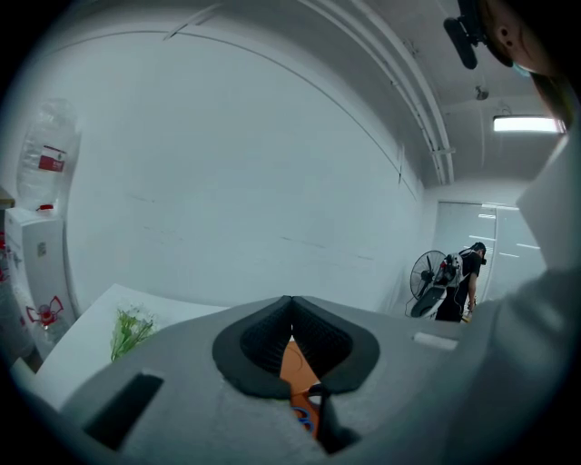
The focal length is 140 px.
> what depth is pixel 196,262 at
55.0 centimeters
> Compute the depth of pixel 405,262 in camera coordinates.
166.7 centimeters
> Which is the more distant of pixel 357,212 and pixel 184,262?
pixel 357,212
> Camera-to-pixel 284,276 range?
76.2 centimeters
> Checking: how far is pixel 407,205 from my camera right now?
147.3 centimeters
> Give me the depth of pixel 193,195.
51.5 centimeters
